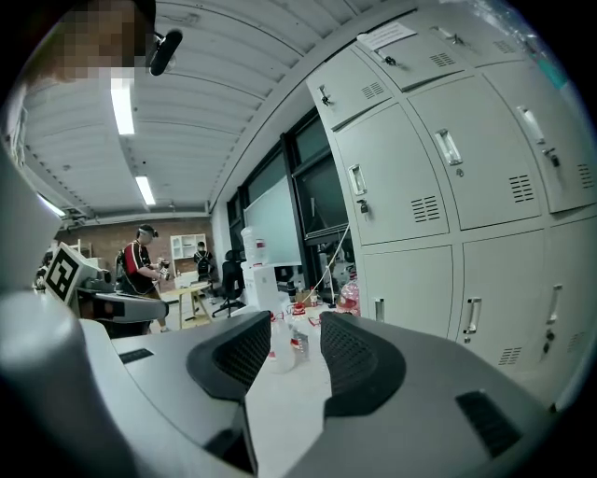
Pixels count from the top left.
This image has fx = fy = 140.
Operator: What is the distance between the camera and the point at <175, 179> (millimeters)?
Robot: 2486 mm
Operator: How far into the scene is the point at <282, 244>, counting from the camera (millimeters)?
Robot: 2118 mm
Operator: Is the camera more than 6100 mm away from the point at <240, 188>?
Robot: no
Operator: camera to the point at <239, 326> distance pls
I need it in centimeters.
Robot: 7.2 cm
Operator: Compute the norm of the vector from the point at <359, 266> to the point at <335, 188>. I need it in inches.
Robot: 45.9 in
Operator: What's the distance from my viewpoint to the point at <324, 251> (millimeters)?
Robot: 1632 mm
